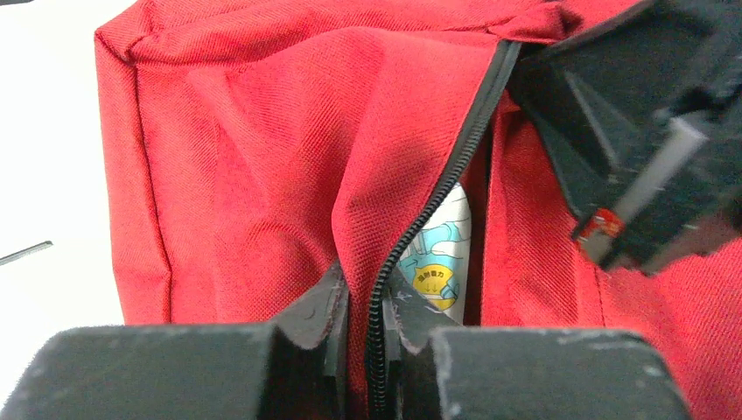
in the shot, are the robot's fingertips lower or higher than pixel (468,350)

The robot's fingertips are higher in the shot.

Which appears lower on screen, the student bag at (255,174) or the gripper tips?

In the photo, the gripper tips appear lower than the student bag at (255,174).

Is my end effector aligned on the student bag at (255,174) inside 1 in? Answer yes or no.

no

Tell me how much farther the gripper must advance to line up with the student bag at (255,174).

I'd say 32 mm.

